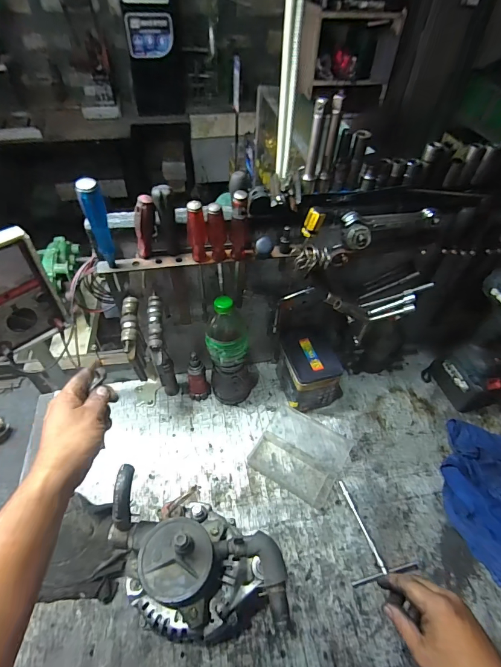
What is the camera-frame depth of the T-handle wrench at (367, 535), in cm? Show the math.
Edges: (341, 480), (355, 588)
Actual size across the view ≈ 19.2 cm
Size in pixels = √((355 − 341)² + (588 − 480)²) = 109 px
Focal length ≈ 360 px
Distance from the camera = focal length × actual size ÷ size in pixels = 360 × 19.2 ÷ 109 = 63.4 cm
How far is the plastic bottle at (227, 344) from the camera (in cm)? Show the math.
Edges: (220, 295), (236, 405)
Actual size across the view ≈ 21.4 cm
Size in pixels = √((236 − 220)² + (405 − 295)²) = 111 px
Distance from the camera = focal length × actual size ÷ size in pixels = 360 × 21.4 ÷ 111 = 69.4 cm
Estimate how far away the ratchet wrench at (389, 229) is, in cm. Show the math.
Edges: (341, 230), (438, 226)
Actual size across the view ≈ 15.2 cm
Size in pixels = √((438 − 341)² + (230 − 226)²) = 97 px
Distance from the camera = focal length × actual size ÷ size in pixels = 360 × 15.2 ÷ 97 = 56.4 cm
